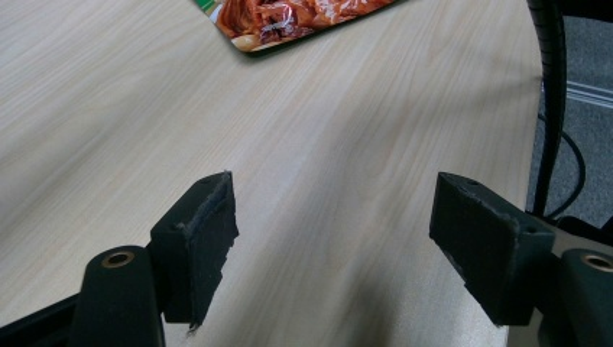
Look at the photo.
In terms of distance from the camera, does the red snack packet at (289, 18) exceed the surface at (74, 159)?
yes

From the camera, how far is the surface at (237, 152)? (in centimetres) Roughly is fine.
17 centimetres

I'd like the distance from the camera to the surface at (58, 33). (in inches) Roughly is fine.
10 inches

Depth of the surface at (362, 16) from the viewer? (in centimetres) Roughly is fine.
24 centimetres

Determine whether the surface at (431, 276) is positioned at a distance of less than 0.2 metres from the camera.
yes

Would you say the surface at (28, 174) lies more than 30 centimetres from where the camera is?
no

